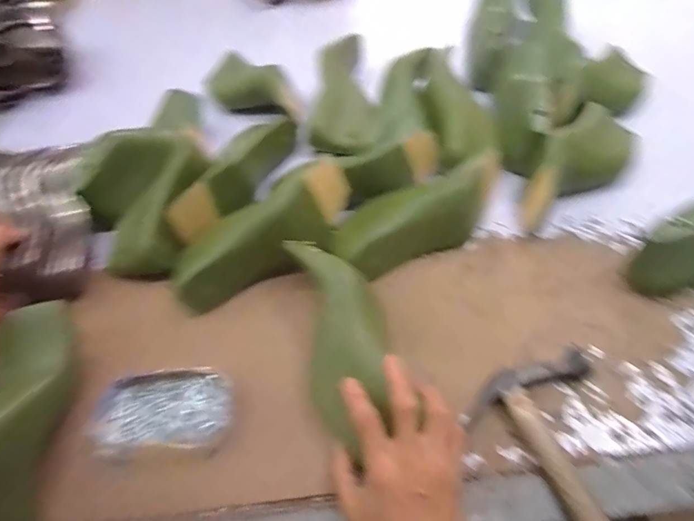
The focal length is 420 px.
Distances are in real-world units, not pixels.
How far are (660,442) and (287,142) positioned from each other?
559mm

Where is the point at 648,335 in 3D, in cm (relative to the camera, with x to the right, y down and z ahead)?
(30.2, 7.6, 40.3)

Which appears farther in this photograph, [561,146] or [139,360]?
[139,360]

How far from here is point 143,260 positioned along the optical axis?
521 millimetres

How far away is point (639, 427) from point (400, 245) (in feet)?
0.938

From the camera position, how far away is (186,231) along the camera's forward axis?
0.519 meters

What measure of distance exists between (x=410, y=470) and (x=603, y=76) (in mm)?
572

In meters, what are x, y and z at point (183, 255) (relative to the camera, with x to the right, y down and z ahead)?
(-0.194, -0.006, 0.525)

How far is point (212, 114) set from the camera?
679 mm

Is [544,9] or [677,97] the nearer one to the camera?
[544,9]

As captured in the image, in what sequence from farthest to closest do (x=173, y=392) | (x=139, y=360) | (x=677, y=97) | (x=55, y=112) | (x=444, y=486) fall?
(x=55, y=112), (x=677, y=97), (x=139, y=360), (x=173, y=392), (x=444, y=486)

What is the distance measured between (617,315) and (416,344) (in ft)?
0.696

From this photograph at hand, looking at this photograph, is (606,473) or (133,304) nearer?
(606,473)

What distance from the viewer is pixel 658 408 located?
363 mm

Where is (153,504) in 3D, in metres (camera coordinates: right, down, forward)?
(-0.168, 0.213, 0.386)

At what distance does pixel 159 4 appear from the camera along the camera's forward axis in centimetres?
102.2

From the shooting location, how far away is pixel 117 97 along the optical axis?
43.67 inches

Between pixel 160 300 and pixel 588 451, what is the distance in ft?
1.611

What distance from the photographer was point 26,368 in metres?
0.417

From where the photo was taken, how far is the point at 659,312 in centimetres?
41.5

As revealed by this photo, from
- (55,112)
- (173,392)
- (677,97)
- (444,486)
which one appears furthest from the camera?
(55,112)

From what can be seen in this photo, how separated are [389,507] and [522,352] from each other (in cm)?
19.1

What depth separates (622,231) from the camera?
0.474 m
